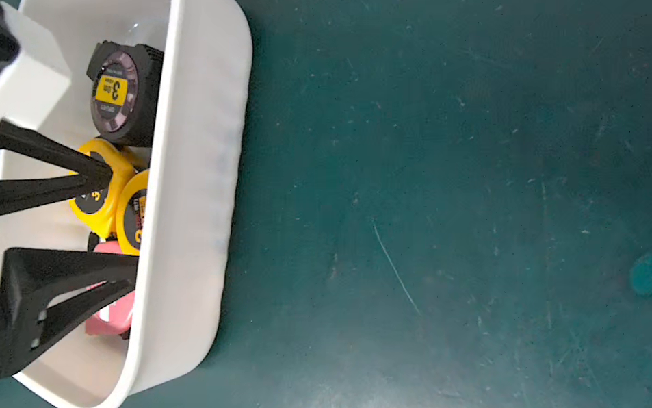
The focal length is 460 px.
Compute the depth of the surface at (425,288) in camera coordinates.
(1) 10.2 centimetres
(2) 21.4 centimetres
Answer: (2) 21.4 centimetres
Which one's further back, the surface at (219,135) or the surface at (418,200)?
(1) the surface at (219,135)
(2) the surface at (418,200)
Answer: (1) the surface at (219,135)
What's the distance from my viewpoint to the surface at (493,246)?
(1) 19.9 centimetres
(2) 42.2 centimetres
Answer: (1) 19.9 centimetres
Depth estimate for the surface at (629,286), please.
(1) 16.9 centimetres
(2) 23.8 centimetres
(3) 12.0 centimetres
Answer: (1) 16.9 centimetres
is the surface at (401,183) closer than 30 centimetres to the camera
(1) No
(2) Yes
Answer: (2) Yes
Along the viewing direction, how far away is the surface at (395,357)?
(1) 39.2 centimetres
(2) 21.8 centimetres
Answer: (2) 21.8 centimetres
